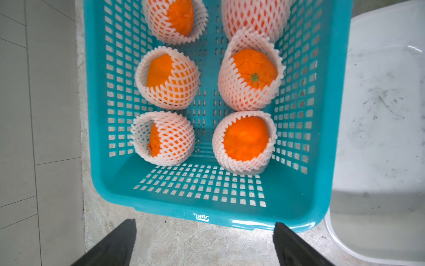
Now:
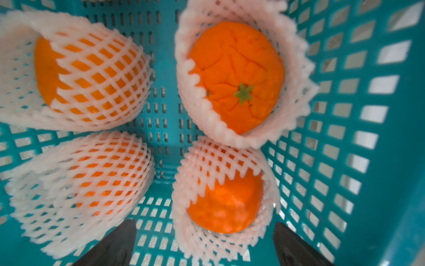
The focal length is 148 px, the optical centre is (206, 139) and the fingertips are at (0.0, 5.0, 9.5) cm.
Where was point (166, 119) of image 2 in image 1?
[205, 109]
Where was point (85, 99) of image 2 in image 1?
[175, 83]
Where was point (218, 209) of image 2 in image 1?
[241, 146]
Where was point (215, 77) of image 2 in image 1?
[240, 71]
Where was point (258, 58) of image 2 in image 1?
[261, 62]
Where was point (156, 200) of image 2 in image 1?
[194, 165]
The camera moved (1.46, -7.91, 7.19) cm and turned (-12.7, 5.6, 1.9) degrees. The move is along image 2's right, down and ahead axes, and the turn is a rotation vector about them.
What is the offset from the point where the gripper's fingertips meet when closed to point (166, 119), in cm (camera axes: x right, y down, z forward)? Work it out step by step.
Match in image 1: (205, 109)
Lens distortion: small
With the camera's turn undone = (205, 109) rotated by (12.7, -5.6, -1.9) degrees = (188, 73)
Disparity in y = 73 − 119 = -46 px
Pixels from centre = 73 − 139 = -66 px
Depth = (focal length × move down − pixels from centre × move ahead) ÷ disparity = (148 × (-7.91) − (-66) × 7.19) ÷ (-46) = (-1170.68 − (-474.54)) ÷ (-46) = -696.14 ÷ (-46) = 15.1 cm
Right of the camera = (x − centre x) × depth ÷ focal length = (166 − 206) × 15.1 ÷ 148 = -4.1 cm
Down from the camera = (y − centre y) × depth ÷ focal length = (119 − 139) × 15.1 ÷ 148 = -2.0 cm
Offset = (right, down, depth) − fingertips = (-4.1, -2.0, 15.1) − (0.0, 5.0, 9.5) = (-4.1, -7.0, 5.6) cm
Would closing now pinch that exact spot? no
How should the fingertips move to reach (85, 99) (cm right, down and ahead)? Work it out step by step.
Match in image 1: (175, 83)
Lens distortion: small
With the camera's turn undone = (175, 83) rotated by (12.7, -5.6, -1.9) degrees = (152, 40)
Disparity in x = 152 − 85 = 67 px
Pixels from centre = 152 − 206 = -54 px
Depth = (focal length × move right − pixels from centre × move ahead) ÷ disparity = (148 × 1.46 − (-54) × 7.19) ÷ 67 = (216.08 − (-388.26)) ÷ 67 = 604.34 ÷ 67 = 9.0 cm
Right of the camera ≈ -7.3 cm
Down from the camera ≈ -2.3 cm
Offset = (right, down, depth) − fingertips = (-7.3, -2.3, 9.0) − (0.0, 5.0, 9.5) = (-7.3, -7.3, -0.5) cm
Would closing now pinch that exact spot? no
